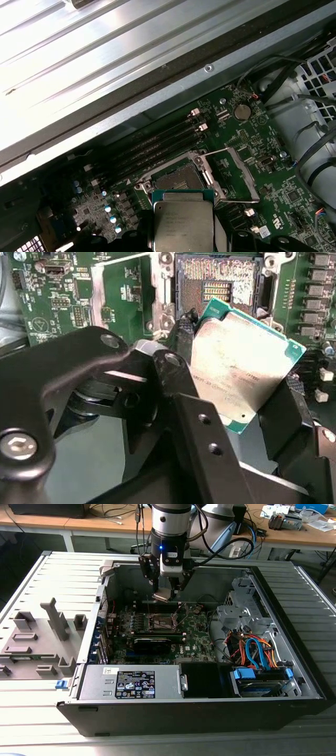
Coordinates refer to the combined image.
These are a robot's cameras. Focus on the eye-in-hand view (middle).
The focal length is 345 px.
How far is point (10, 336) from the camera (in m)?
0.278
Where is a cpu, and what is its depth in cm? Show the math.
Pixel: (241, 373)
Endpoints: (193, 341), (273, 391)
Apparent size = √((273 - 193)² + (391 - 341)²) = 94 px
True size ≈ 4.0 cm
Depth = focal length × true size / apparent size = 345 × 4.0 / 94 = 14.7 cm
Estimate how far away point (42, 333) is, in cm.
26.2
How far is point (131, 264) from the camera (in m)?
0.235
